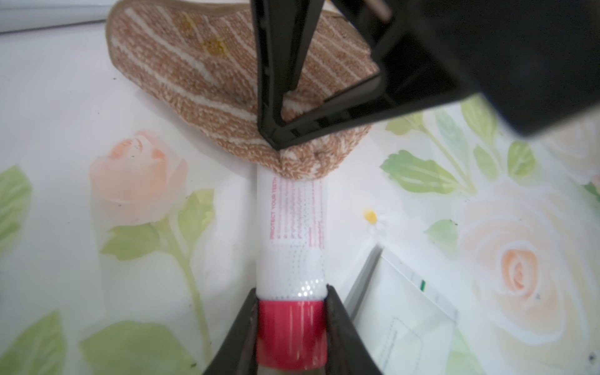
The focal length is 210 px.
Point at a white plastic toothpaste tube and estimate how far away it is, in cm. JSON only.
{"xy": [290, 272], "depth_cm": 8.3}
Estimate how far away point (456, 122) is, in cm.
15.7
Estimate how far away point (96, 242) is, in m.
0.094
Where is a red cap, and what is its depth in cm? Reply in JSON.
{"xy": [292, 333], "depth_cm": 7.6}
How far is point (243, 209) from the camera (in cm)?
10.9
